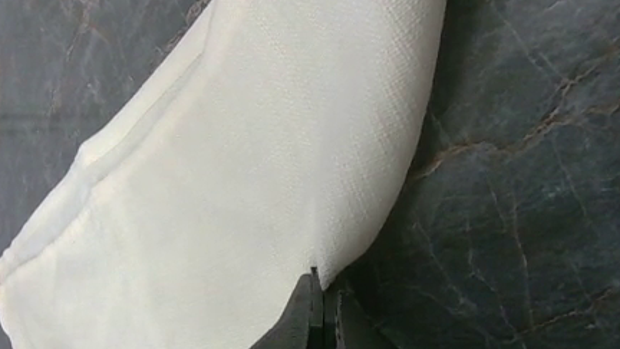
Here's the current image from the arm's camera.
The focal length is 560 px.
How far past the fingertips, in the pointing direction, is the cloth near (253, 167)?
The cloth is 0.036 meters ahead.

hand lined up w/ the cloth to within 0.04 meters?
Yes

